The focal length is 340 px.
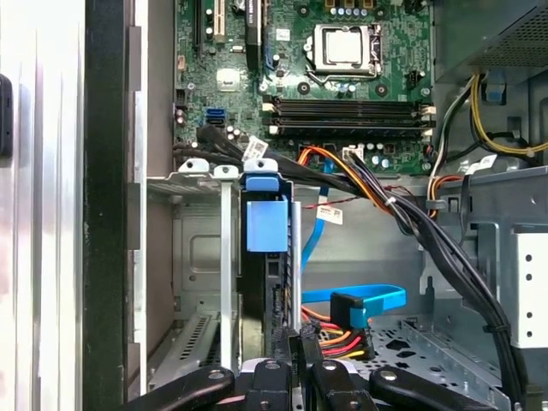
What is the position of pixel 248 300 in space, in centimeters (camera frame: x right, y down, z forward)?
(-1.3, 4.7, 17.9)

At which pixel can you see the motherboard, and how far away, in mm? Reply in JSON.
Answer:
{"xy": [335, 85], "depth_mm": 320}

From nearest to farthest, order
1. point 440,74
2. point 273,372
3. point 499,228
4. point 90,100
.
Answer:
point 273,372, point 90,100, point 499,228, point 440,74

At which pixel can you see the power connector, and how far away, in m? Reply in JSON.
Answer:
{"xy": [342, 338], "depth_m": 0.180}

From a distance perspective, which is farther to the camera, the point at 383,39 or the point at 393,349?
the point at 383,39

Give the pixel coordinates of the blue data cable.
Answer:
(360,300)

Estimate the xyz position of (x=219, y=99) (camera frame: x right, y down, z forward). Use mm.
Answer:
(-49, -102, 313)

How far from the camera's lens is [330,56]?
0.315 metres

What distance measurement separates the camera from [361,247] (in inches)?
13.30

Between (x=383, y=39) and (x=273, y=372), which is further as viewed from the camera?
(x=383, y=39)

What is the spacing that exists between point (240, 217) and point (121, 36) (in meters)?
0.103

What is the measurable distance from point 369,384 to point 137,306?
0.109m

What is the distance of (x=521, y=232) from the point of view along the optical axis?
21.7 centimetres

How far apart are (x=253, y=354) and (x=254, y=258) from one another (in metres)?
0.050

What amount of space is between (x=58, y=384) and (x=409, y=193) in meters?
0.382

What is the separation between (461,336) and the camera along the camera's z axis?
0.282 metres

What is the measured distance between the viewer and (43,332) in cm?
32.1

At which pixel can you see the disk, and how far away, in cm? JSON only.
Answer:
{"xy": [268, 256], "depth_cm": 17.9}

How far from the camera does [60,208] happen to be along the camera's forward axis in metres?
0.322

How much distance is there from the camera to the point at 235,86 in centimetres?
31.4

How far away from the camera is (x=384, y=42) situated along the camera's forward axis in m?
0.324
